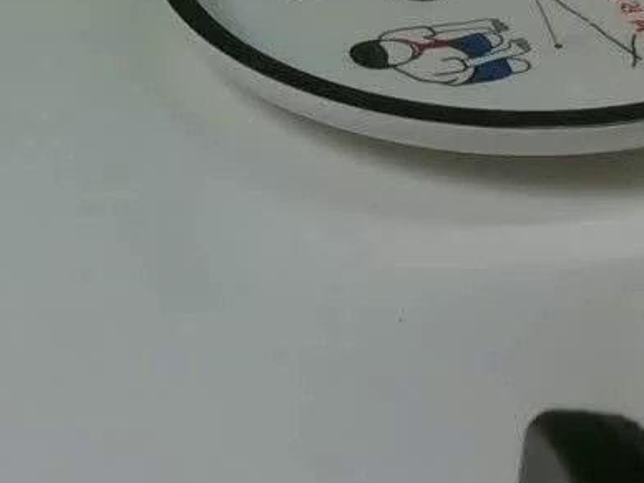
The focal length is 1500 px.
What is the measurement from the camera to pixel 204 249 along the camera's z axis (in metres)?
0.364

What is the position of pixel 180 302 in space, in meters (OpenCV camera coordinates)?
(-0.033, 0.014, 0.349)

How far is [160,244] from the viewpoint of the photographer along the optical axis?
36.5cm

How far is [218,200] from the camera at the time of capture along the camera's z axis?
1.244 feet

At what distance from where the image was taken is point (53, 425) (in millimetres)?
317

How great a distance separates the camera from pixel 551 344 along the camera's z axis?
1.124ft

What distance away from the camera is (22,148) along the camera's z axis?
395 millimetres

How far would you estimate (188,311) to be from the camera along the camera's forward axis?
34.7cm

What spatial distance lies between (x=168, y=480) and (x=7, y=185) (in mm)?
110

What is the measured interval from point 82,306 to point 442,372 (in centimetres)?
8.2

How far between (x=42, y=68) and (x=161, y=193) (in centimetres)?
7.1

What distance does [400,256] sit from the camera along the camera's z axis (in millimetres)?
364

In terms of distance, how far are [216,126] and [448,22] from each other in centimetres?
7.8

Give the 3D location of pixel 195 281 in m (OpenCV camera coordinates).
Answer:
(-0.030, 0.010, 0.355)

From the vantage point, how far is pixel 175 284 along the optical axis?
0.354 meters

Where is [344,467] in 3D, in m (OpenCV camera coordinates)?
(0.004, 0.045, 0.312)
